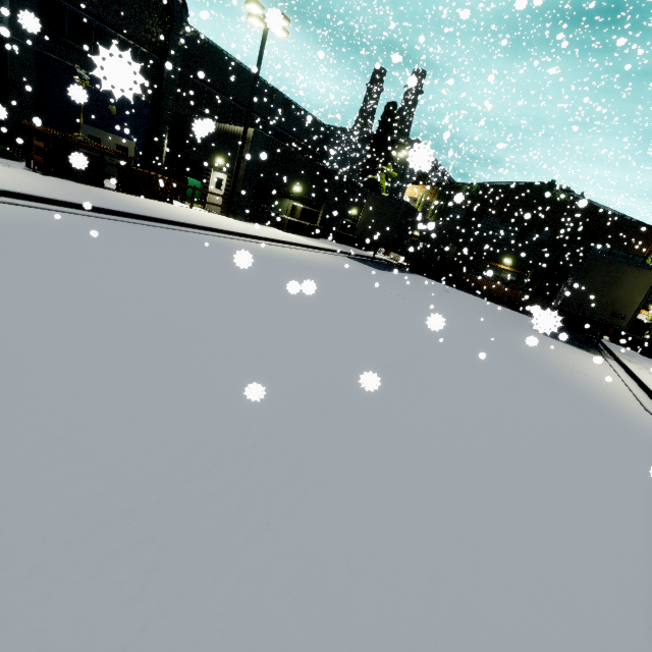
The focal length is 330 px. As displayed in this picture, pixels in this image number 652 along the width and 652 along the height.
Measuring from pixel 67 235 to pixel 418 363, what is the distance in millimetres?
8022

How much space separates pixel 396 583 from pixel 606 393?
9734 mm

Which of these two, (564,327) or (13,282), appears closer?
(13,282)

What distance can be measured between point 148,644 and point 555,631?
2556 millimetres

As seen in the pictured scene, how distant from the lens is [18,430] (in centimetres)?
239

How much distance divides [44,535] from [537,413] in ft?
22.3

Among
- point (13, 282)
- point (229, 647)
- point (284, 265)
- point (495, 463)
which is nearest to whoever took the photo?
point (229, 647)

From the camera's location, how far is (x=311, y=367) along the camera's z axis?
15.7 feet

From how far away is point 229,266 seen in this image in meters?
9.18

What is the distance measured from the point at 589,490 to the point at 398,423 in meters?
2.46

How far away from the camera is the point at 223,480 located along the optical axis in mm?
2523

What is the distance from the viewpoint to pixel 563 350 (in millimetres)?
13234

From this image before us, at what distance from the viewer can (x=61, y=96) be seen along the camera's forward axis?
56.9ft

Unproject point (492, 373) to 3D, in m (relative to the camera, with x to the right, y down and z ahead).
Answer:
(3.75, 1.07, 7.34)

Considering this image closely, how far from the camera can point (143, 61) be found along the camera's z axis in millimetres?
19484

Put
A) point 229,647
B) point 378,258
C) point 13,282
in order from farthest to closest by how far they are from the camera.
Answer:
point 378,258 → point 13,282 → point 229,647

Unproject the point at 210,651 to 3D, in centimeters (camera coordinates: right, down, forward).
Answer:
(-56, 159, 159)

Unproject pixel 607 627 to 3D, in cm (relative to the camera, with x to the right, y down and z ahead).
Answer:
(204, 218, 236)

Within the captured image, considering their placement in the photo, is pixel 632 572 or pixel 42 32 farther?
pixel 42 32

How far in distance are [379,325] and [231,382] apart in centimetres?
505

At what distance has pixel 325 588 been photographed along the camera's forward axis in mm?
2016

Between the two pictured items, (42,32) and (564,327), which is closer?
(42,32)

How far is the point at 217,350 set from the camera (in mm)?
4398
